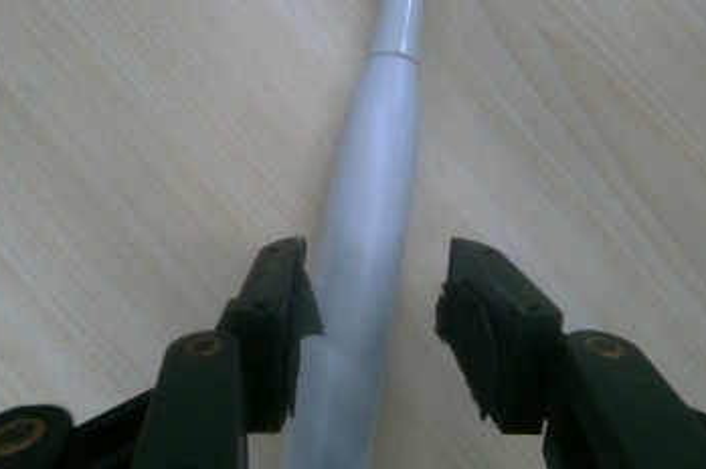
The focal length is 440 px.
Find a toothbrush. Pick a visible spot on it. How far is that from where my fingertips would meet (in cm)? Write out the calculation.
Where the fingertips would meet: at (369, 268), depth ~ 11.2 cm
Toothbrush: at (359, 267), depth ~ 10.9 cm
Ahead = object depth - fingertip depth = 10.9 - 11.2 = -0.3 cm
Right of the fingertips ~ -0.3 cm
Down from the fingertips ~ 0.0 cm
Distance = sqrt(ahead**2 + right**2 + down**2) = sqrt((-0.3)**2 + (-0.3)**2 + 0.0**2) = 0.4 cm
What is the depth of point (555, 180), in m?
0.148
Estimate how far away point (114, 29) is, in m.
0.144
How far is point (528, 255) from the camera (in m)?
0.147
